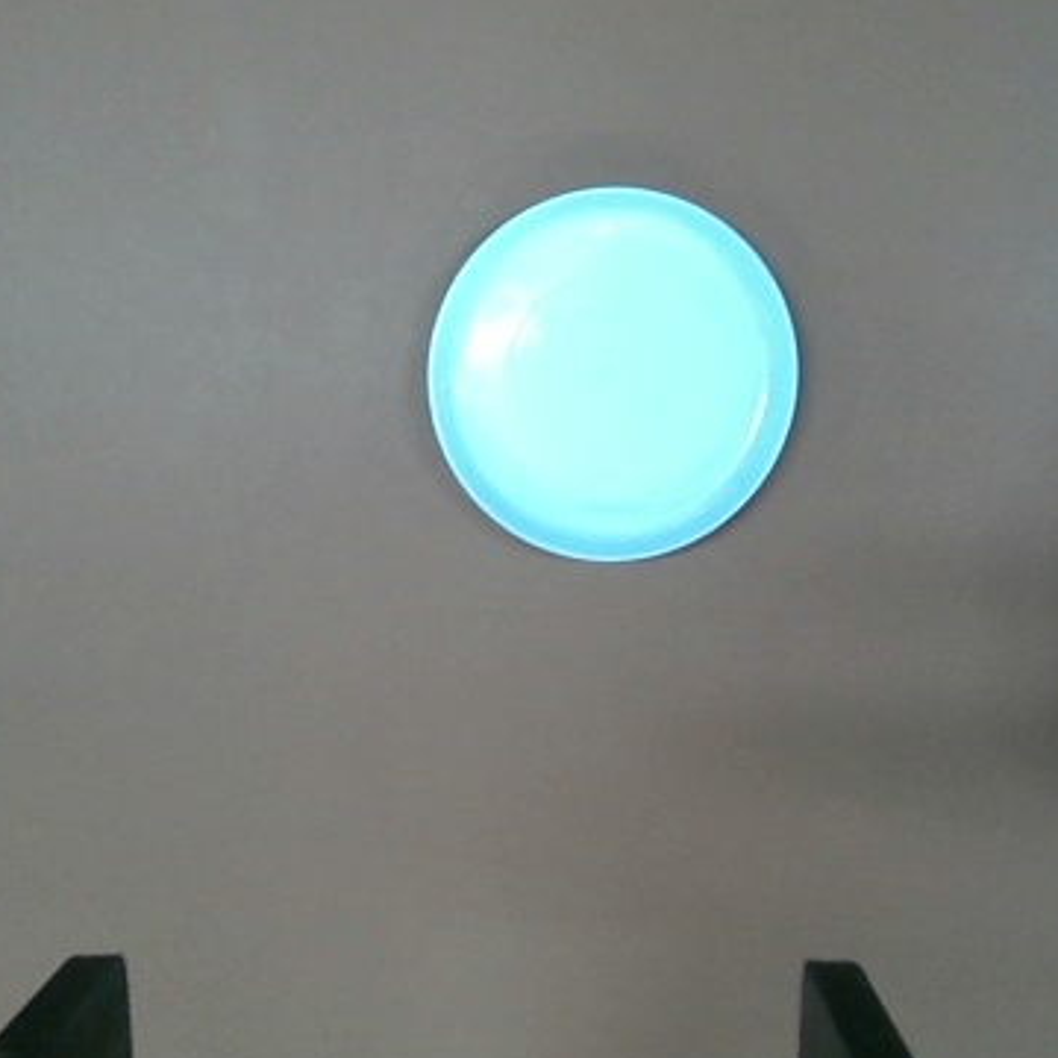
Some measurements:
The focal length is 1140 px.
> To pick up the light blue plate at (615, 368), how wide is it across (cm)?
18.5 cm
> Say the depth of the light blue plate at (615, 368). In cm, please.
58.3 cm
